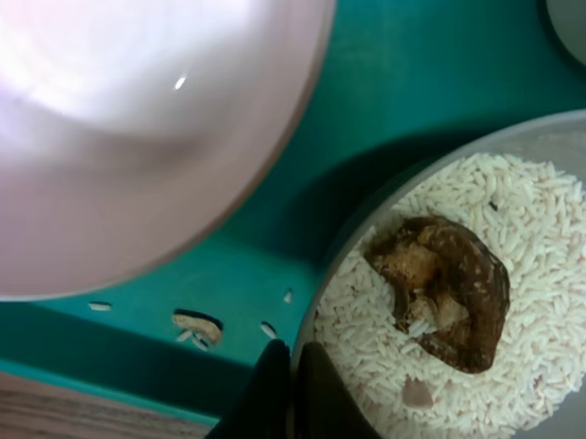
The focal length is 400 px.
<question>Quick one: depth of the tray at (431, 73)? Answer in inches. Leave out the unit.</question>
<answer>4</answer>
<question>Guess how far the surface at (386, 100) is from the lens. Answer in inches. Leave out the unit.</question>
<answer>4</answer>
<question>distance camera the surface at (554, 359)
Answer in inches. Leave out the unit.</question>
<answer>5</answer>
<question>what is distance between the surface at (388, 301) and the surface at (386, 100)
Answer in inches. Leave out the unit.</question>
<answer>2</answer>
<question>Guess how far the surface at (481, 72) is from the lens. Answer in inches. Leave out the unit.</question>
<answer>4</answer>
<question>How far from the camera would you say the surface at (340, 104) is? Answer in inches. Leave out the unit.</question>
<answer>4</answer>
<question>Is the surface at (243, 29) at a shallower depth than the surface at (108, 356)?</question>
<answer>Yep.</answer>
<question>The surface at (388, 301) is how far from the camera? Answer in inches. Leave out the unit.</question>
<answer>4</answer>
